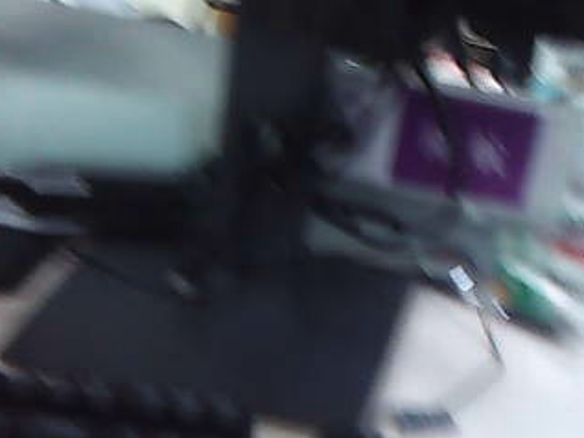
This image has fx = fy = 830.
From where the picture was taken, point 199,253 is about 59.4cm away.
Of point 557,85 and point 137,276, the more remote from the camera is point 557,85.
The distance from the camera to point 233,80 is 56.8cm.
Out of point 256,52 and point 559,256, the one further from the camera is point 559,256.
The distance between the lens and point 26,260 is 62.6cm.
